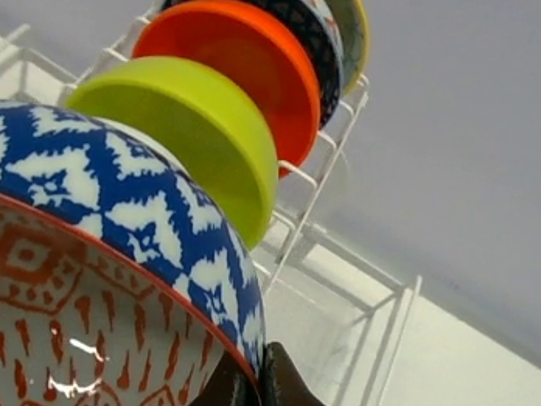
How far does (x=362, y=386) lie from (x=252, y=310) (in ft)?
1.658

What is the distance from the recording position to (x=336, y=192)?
26.50 inches

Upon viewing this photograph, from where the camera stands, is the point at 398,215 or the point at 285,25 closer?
the point at 285,25

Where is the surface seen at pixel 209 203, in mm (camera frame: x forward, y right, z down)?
(134, -13, 0)

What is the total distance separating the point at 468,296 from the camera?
2.356ft

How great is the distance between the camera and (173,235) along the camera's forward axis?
0.115 meters

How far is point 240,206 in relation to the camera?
0.943ft

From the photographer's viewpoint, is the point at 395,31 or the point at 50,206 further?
the point at 395,31

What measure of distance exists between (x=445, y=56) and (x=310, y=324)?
0.281 meters

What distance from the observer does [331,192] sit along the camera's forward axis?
0.673m

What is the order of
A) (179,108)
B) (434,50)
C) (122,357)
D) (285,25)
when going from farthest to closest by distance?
(434,50) > (285,25) > (179,108) > (122,357)

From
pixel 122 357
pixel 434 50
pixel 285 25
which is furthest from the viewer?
pixel 434 50

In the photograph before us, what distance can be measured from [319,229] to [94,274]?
1.329ft

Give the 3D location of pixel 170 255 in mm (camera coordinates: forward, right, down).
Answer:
(112, -18, 10)

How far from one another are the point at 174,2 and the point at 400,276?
45.3cm

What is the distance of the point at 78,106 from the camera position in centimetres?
28.4

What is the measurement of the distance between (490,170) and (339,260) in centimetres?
18.4

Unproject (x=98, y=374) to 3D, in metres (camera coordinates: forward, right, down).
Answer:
(0.185, -0.054, 0.053)

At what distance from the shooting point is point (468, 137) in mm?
579

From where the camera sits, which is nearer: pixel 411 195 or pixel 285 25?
pixel 285 25

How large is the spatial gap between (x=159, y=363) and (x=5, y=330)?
4.9cm

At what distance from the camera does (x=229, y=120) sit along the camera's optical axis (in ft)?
0.873

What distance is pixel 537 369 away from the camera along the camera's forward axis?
0.712m
